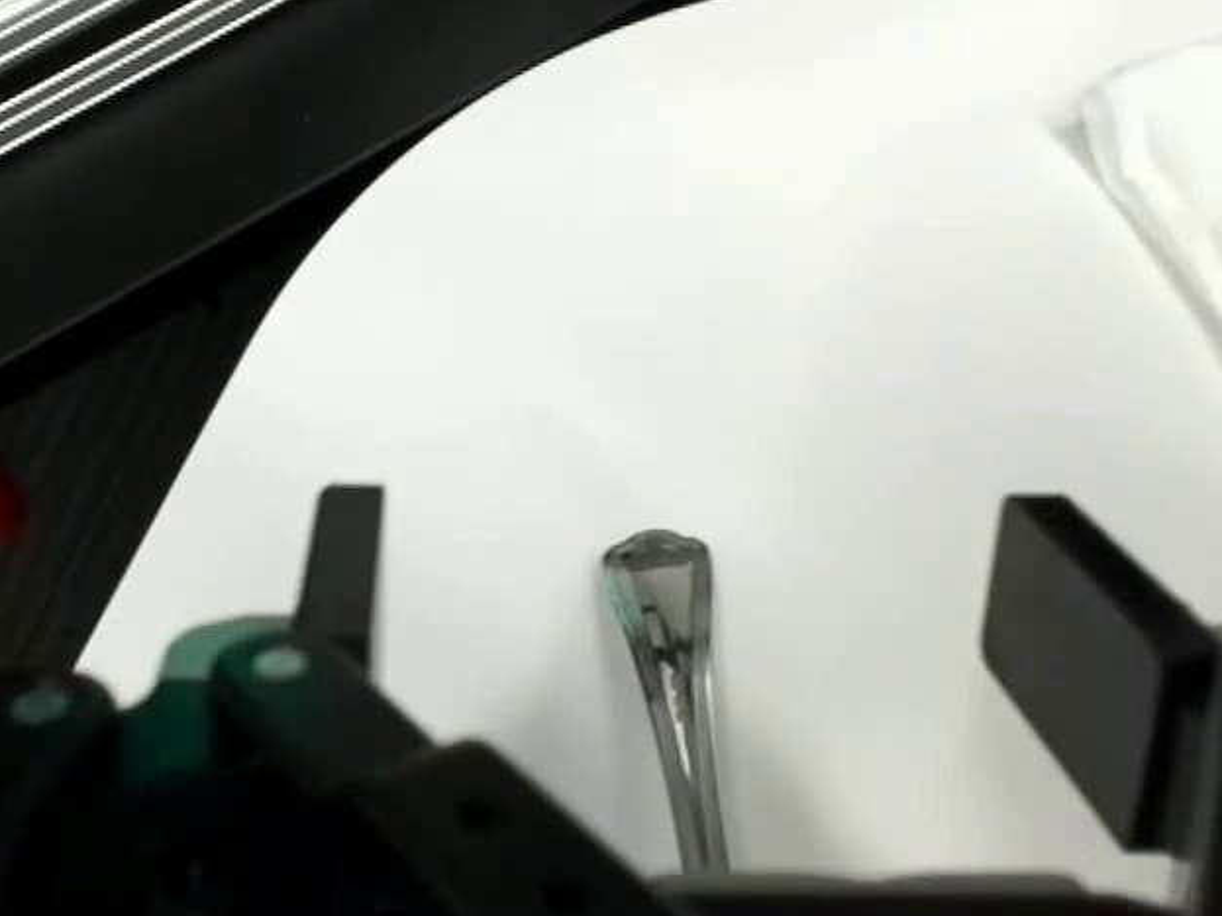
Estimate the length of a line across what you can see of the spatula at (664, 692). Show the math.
True size ≈ 5.5 cm
Edge pixels: (655, 530), (673, 829)
Apparent size = sqrt((673 - 655)^2 + (829 - 530)^2) = 300 px
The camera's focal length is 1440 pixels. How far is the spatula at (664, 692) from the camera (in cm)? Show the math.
Distance = focal length * true size / apparent size = 1440 * 5.5 / 300 = 26.4 cm
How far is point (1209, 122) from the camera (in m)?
0.288
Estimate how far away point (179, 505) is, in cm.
29.3
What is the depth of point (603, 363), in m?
0.294
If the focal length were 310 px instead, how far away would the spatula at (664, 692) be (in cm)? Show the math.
Distance = focal length * true size / apparent size = 310 * 5.5 / 300 = 5.7 cm
